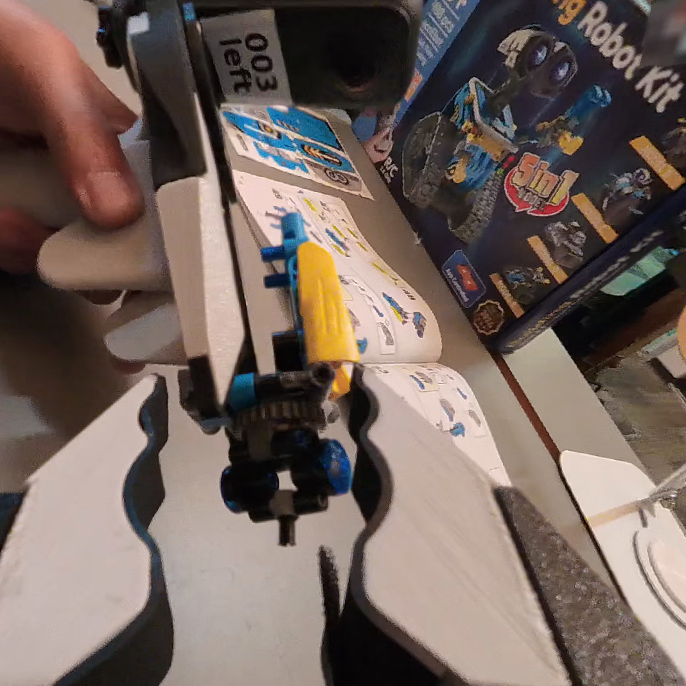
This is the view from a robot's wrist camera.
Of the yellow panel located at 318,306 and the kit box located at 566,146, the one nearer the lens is the yellow panel.
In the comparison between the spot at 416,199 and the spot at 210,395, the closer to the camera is the spot at 210,395.
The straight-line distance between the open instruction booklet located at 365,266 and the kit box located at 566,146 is 7 inches.
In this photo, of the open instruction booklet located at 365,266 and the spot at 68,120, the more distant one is the open instruction booklet located at 365,266.
